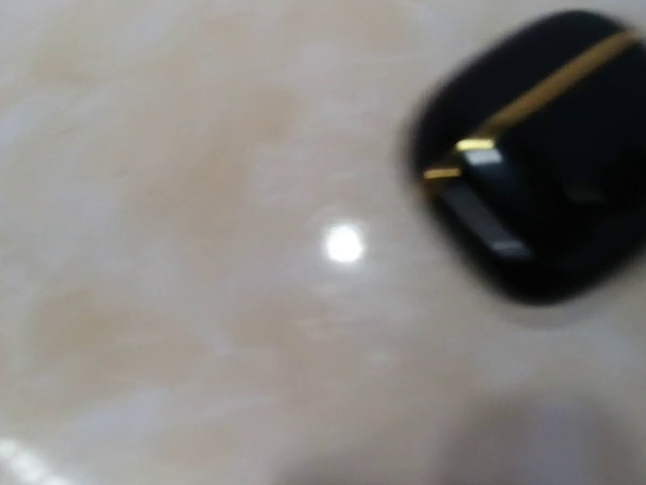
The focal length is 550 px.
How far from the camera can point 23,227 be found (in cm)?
12.5

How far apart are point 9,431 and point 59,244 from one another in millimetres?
46

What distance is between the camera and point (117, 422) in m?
0.110

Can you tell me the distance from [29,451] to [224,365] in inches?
2.08

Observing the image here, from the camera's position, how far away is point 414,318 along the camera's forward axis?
103 millimetres

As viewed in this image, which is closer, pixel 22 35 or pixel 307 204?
pixel 307 204

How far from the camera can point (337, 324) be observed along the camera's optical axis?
106mm

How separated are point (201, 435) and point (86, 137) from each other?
0.247ft

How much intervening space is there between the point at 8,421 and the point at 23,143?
69 millimetres

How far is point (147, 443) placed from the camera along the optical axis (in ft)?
0.354

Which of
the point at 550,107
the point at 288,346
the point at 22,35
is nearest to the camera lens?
the point at 550,107

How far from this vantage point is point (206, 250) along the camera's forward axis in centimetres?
11.4

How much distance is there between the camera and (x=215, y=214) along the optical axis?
0.116 metres

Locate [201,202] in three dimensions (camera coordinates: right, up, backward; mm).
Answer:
(-26, 9, -117)

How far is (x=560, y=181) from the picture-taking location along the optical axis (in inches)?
3.24

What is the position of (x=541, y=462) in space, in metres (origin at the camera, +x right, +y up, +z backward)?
(0.040, -0.040, -0.093)

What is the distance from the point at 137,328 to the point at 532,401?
0.081 m

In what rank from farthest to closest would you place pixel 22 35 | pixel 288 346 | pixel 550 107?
pixel 22 35
pixel 288 346
pixel 550 107

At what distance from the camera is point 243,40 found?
12.4cm

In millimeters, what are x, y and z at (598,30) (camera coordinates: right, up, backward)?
(48, 37, -86)

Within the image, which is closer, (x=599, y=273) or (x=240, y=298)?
(x=599, y=273)

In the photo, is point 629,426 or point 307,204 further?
point 307,204

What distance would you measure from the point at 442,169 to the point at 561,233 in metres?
0.022
